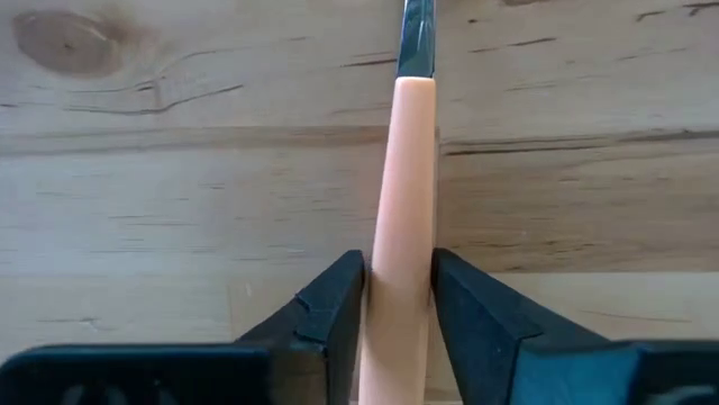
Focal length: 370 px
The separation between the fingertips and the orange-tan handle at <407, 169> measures 3.1 centimetres.
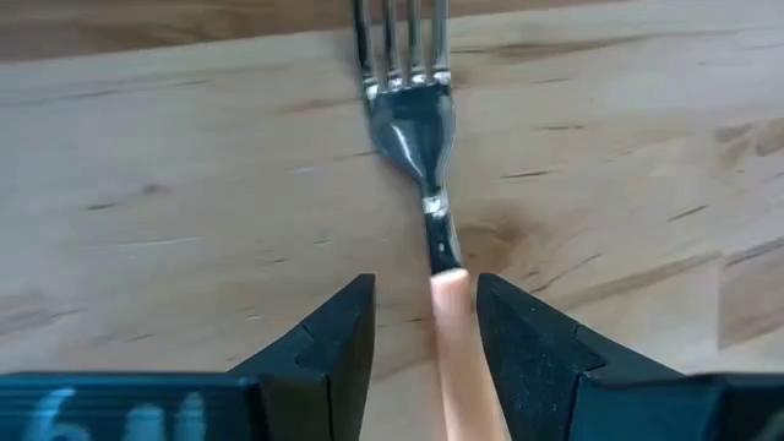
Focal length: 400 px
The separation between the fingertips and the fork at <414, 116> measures 4.7 centimetres.
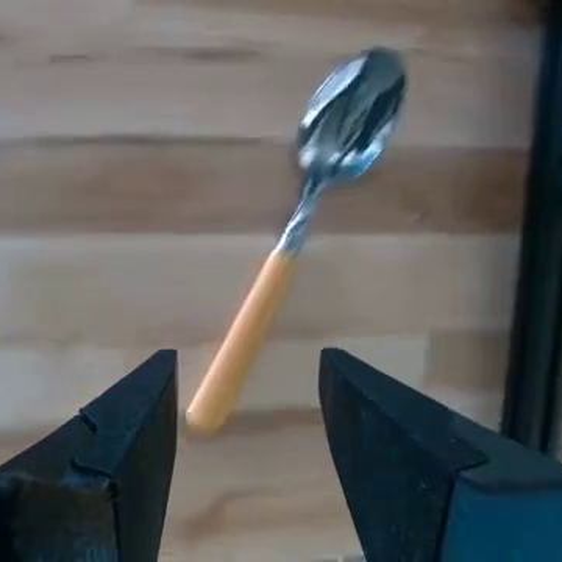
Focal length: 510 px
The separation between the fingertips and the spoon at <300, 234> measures 15.1 centimetres.
